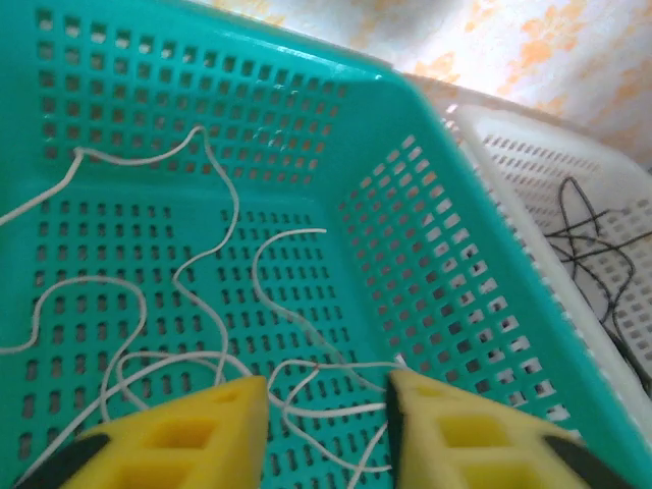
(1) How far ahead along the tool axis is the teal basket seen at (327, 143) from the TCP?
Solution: Around 21.2 centimeters forward.
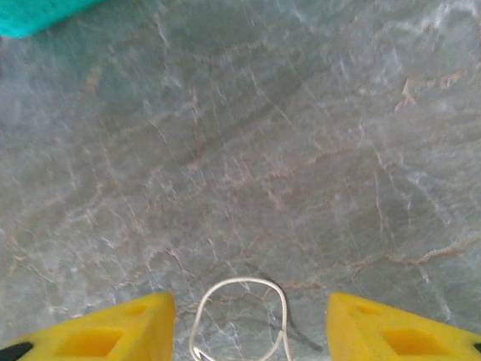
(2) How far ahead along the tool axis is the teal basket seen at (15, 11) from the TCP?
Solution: Around 15.8 centimeters forward.
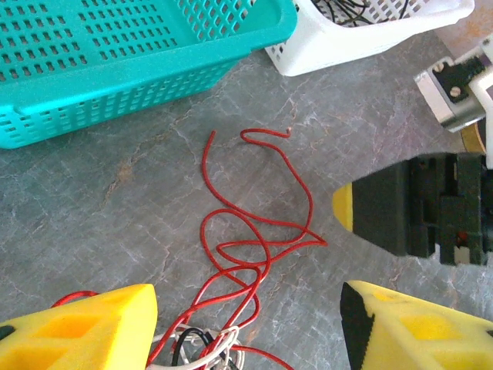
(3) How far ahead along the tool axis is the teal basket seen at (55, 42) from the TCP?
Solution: Around 22.0 centimeters forward.
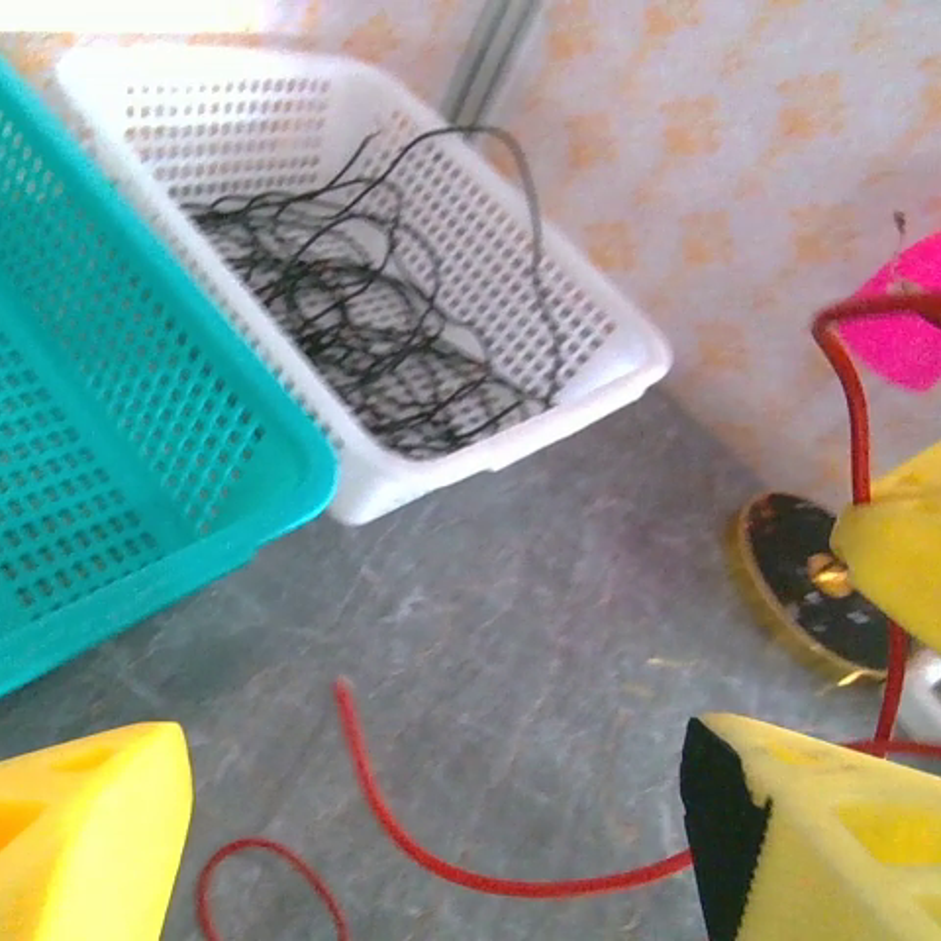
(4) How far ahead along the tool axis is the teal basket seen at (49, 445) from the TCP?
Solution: Around 29.4 centimeters forward.
